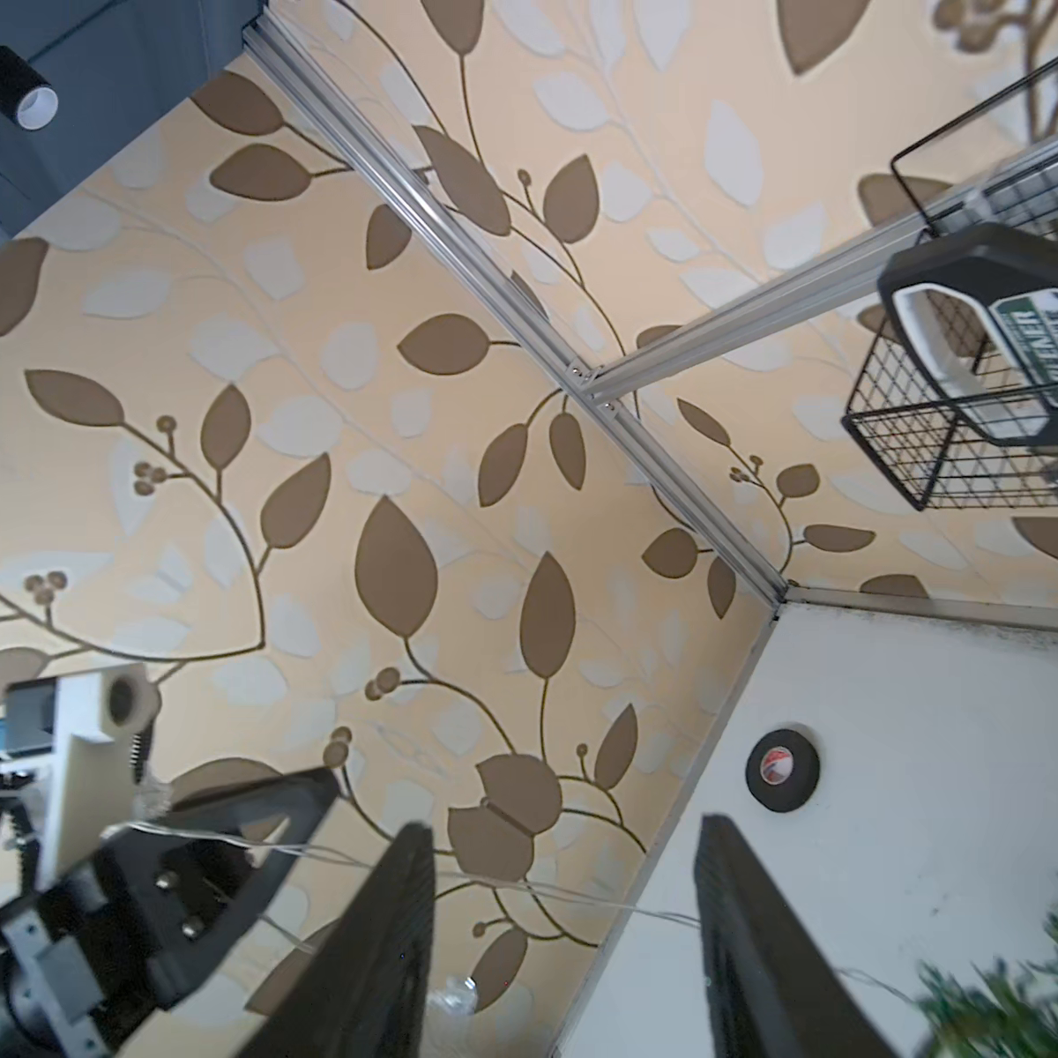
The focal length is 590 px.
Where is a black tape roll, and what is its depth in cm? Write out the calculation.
Position in the image: (781, 769)
Opposite edges: (763, 805), (803, 735)
Span in pixels = sqrt((803 - 763)^2 + (805 - 735)^2) = 81 px
Real span: about 9.1 cm
Depth = focal length * real span / span in pixels = 590 * 9.1 / 81 = 66.3 cm
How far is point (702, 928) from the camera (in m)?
0.07
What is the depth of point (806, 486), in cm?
67.7
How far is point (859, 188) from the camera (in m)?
0.39
